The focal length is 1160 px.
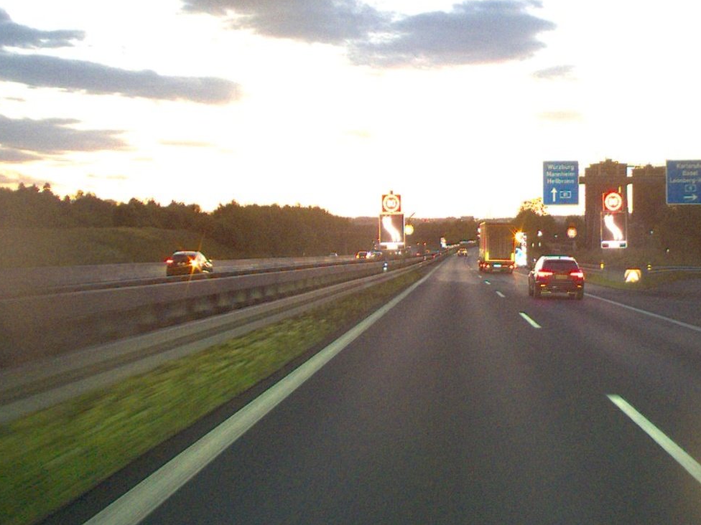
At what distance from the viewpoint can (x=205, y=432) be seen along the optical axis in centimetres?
1001

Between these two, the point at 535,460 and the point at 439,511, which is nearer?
the point at 439,511

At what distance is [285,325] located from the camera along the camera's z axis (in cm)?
1996

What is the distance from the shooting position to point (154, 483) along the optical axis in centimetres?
781

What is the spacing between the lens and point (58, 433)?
357 inches

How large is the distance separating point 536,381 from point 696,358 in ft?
14.4

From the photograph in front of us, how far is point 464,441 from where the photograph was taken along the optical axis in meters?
9.40

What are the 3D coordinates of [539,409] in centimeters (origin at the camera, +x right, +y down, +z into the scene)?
(186, 139, 1131)

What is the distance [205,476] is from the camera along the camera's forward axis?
8020 mm

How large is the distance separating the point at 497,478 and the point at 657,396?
494cm

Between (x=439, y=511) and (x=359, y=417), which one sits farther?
(x=359, y=417)

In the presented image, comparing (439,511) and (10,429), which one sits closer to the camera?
(439,511)

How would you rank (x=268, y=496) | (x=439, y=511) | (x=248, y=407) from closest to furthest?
(x=439, y=511), (x=268, y=496), (x=248, y=407)

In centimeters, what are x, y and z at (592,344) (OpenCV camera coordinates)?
(408, 132, 1928)

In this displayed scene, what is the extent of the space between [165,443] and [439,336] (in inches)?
471

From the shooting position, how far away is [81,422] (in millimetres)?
9376

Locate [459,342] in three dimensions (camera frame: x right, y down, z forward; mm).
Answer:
(1857, 1309, 19797)

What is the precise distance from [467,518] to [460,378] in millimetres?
7446

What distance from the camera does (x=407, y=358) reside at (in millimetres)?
16799

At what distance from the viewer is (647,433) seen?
9.72 metres

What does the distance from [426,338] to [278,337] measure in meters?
3.40

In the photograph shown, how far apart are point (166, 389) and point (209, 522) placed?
4.53 meters

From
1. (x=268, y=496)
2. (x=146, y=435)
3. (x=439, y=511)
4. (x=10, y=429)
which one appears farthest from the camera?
(x=146, y=435)
